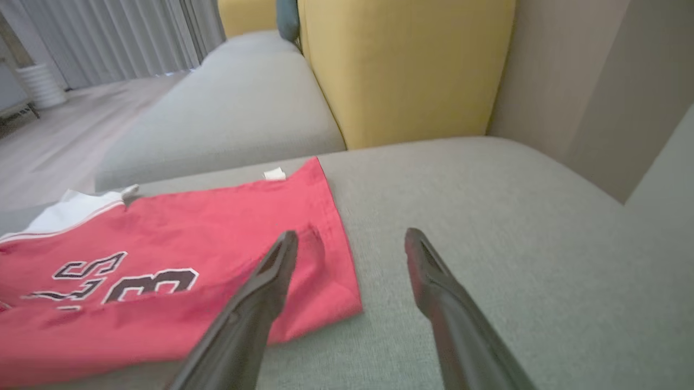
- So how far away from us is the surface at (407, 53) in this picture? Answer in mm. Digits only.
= 454
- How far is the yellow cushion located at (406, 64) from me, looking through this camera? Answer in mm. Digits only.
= 465
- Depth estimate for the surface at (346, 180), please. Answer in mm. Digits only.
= 354
